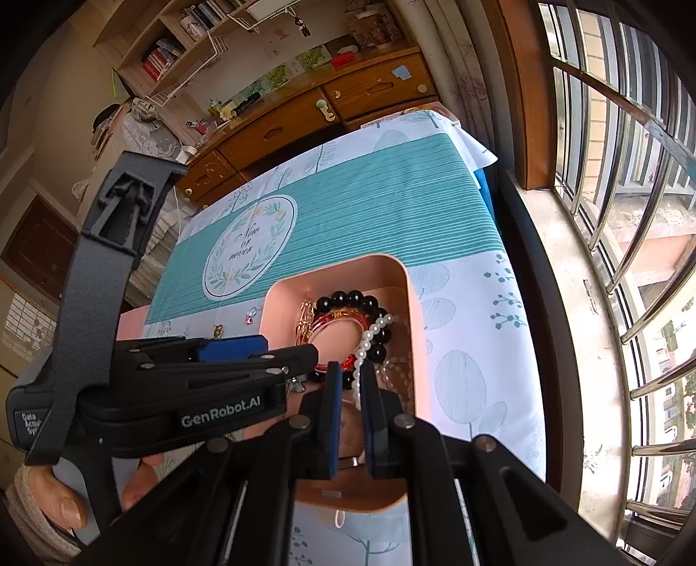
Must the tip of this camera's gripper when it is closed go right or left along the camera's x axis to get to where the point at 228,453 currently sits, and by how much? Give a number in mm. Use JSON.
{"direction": "left", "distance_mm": 35}

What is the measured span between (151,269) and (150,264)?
48 mm

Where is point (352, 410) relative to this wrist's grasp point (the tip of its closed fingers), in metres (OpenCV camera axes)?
(0.002, 0.047, 0.062)

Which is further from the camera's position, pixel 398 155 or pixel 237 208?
pixel 237 208

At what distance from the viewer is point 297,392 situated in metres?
0.218

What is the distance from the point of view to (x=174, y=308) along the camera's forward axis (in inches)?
16.63

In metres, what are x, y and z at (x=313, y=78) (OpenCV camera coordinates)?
(-0.126, -0.784, 0.693)

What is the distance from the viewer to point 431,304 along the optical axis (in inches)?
8.23

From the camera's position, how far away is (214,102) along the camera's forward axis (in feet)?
3.351

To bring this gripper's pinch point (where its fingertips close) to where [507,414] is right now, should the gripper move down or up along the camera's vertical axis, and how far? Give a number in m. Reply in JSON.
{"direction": "down", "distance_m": 0.040}

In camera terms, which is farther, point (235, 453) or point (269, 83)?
point (269, 83)

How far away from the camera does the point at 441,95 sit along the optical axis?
0.618 m

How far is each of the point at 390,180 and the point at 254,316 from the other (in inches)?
9.29

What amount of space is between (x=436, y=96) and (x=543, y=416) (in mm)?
900

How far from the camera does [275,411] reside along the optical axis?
10.0cm

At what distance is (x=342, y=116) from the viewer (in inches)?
29.21

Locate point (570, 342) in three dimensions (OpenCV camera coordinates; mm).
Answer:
(468, 90, 411)

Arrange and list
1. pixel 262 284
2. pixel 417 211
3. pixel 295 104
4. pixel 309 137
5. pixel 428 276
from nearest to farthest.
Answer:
pixel 428 276 → pixel 417 211 → pixel 262 284 → pixel 295 104 → pixel 309 137

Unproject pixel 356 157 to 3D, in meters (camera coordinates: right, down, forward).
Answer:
(0.012, -0.224, 0.375)

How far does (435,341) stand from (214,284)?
0.341m

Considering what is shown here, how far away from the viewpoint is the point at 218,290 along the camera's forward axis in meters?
0.368

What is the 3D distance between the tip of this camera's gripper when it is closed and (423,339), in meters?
0.071

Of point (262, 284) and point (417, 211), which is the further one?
point (262, 284)

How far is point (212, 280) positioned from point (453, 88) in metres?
0.854

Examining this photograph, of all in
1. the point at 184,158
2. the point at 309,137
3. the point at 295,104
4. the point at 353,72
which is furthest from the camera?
the point at 184,158

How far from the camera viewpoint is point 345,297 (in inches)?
9.27

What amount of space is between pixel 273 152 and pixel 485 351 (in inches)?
39.86
